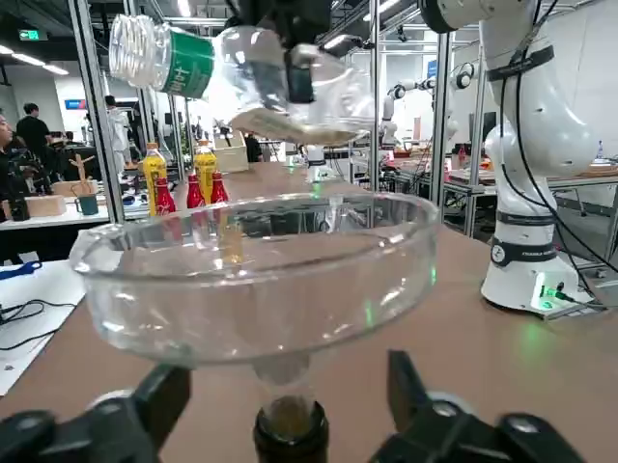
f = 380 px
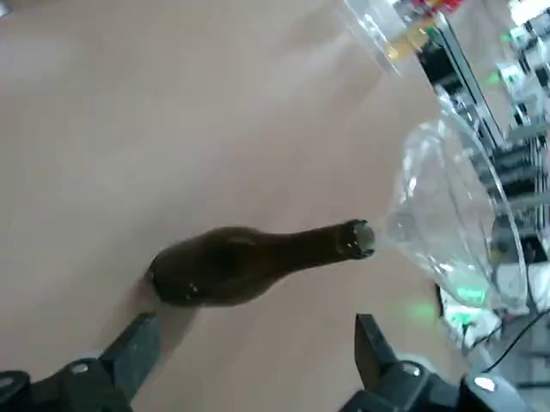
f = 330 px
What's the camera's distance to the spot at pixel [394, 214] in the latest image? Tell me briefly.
Somewhere near 8.9 inches.
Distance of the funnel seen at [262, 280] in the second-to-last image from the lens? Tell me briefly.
Looks like 3.5 inches.
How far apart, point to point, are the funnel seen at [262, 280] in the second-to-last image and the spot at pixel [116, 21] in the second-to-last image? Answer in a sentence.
They're about 12.5 inches apart.
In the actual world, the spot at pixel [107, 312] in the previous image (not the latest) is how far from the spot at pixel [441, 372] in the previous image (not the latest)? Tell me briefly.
approx 24.0 inches
